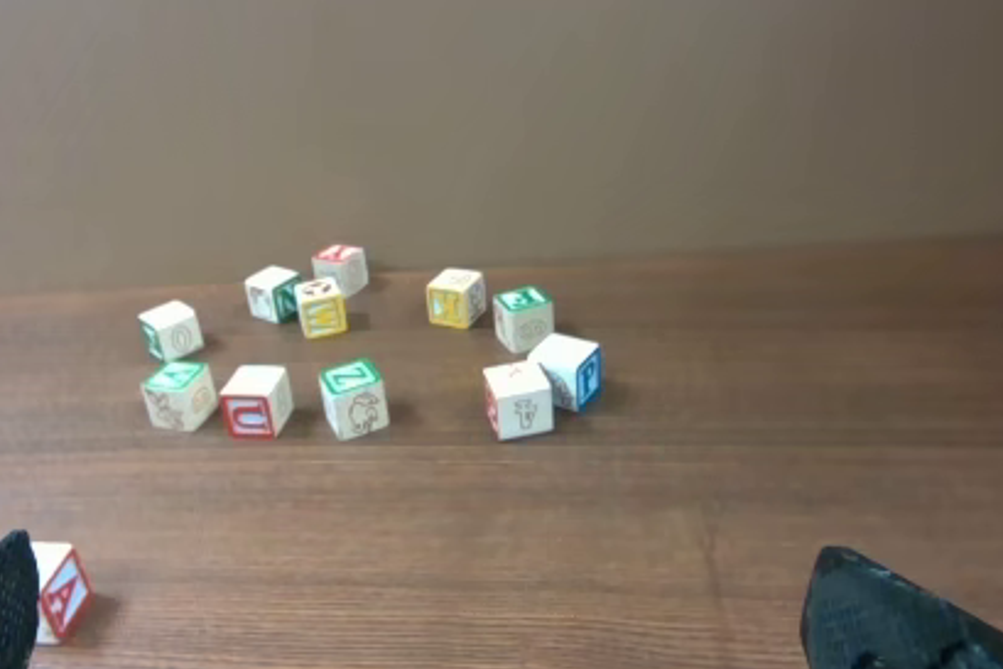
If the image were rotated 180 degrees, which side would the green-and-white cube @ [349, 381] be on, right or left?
right

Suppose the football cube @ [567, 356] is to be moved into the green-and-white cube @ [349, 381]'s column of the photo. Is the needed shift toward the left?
yes

